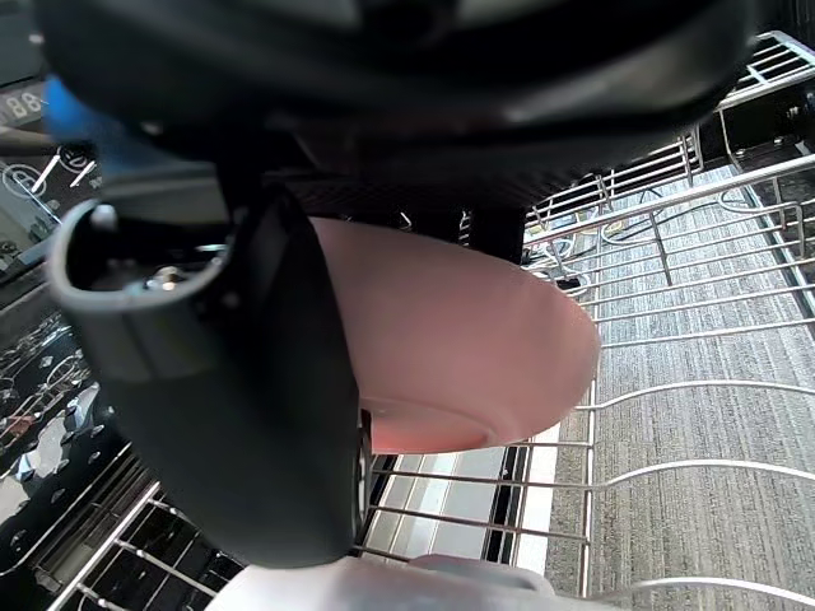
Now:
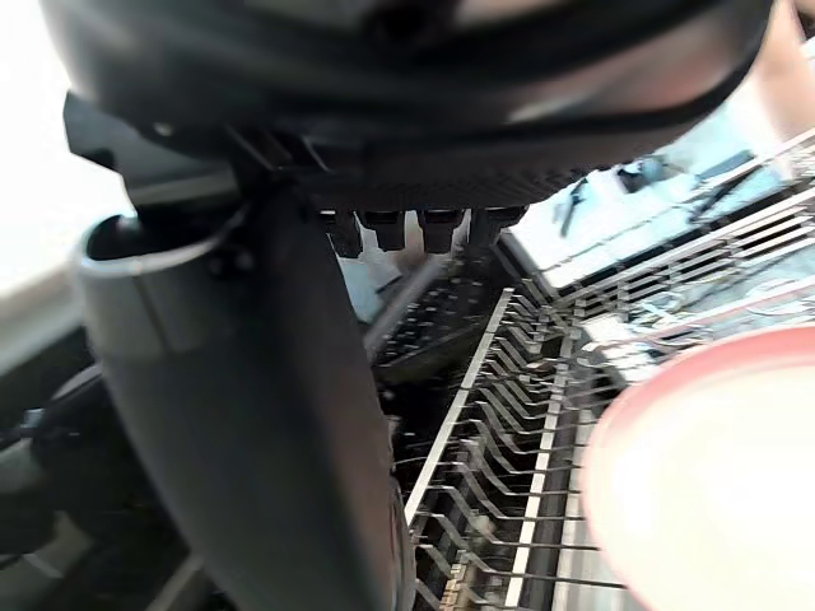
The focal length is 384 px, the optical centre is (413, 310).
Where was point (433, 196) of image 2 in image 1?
on the gripper
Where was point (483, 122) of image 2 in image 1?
on the gripper
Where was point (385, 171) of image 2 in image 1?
on the gripper
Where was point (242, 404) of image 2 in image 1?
on the gripper
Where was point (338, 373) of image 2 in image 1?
on the gripper
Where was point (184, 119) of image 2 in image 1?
on the gripper
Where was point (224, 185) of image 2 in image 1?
on the gripper
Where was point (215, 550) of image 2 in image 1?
on the gripper
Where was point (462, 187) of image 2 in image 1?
on the gripper
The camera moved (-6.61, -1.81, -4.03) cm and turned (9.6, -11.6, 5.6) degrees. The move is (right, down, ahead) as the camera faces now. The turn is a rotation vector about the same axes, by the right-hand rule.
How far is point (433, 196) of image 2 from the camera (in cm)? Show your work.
In image 1: it moves with the camera, so can't triangulate
Depth ≈ 6.8 cm
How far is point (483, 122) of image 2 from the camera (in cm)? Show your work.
In image 1: it moves with the camera, so can't triangulate
Depth ≈ 4.8 cm
